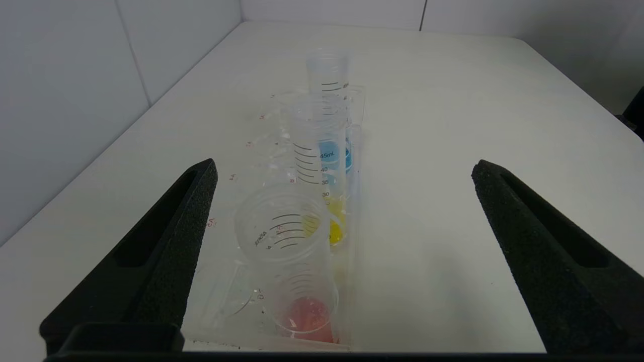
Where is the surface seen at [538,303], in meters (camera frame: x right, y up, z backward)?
(0.057, -0.032, -0.083)

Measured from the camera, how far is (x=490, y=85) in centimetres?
48.4

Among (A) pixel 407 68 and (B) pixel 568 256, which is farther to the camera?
(A) pixel 407 68

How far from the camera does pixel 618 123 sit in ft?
1.33

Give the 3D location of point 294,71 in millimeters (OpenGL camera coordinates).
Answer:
(-38, 168, -507)

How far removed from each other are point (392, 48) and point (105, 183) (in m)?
0.51

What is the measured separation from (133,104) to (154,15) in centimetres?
11.8

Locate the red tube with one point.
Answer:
(302,302)

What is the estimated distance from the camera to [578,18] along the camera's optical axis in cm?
61.3

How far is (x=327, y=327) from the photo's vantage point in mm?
201

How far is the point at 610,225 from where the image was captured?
275 millimetres

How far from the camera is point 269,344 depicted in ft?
0.62

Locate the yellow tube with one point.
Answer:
[336,232]

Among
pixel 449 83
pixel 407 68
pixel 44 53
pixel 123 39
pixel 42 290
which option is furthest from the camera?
pixel 407 68

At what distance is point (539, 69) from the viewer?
0.53 metres

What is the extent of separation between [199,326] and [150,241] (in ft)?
0.46

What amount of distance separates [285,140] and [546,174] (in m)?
0.27

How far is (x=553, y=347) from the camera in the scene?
0.253ft

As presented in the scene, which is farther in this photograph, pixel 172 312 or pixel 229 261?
pixel 229 261
